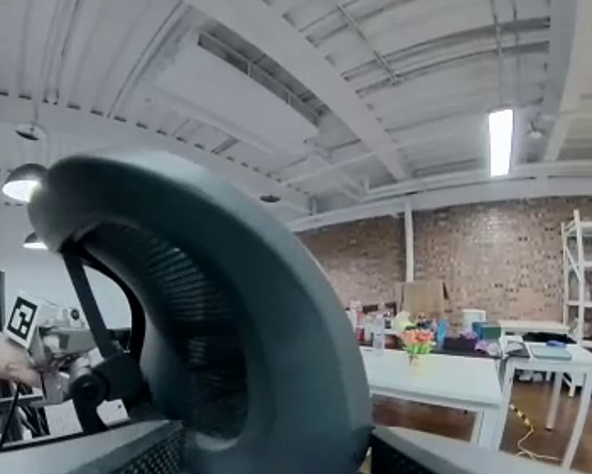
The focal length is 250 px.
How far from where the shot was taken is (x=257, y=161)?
358.2cm

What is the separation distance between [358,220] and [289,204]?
3.872ft

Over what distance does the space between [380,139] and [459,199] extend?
4.872 feet

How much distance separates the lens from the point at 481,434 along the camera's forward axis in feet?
1.980

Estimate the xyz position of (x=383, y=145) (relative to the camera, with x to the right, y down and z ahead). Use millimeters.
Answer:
(1011, -1085, 2993)

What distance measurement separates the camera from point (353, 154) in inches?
131.22

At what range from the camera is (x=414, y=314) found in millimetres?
1691

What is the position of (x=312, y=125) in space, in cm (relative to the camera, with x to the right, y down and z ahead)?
(16.0, -103.8, 240.9)

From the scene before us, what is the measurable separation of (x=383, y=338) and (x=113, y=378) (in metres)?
1.383

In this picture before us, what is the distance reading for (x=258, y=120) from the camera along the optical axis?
7.509 feet

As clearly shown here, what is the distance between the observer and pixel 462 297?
10.065 ft

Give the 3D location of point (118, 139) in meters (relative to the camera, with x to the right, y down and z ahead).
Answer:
(-1.776, -1.107, 2.347)

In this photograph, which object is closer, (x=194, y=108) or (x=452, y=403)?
(x=452, y=403)

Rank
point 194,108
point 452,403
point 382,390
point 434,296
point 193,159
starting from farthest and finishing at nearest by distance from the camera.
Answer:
point 193,159
point 194,108
point 434,296
point 382,390
point 452,403

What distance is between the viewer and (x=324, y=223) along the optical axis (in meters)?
4.664

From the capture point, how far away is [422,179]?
10.566 ft

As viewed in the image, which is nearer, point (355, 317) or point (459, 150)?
point (355, 317)

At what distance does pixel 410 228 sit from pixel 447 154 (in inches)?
44.80

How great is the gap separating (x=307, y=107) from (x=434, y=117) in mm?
1334

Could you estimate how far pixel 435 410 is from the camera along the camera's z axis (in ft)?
5.862

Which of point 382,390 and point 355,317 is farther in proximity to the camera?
point 355,317

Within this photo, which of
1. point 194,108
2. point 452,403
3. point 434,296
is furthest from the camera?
point 194,108

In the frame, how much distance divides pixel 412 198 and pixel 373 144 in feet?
4.300
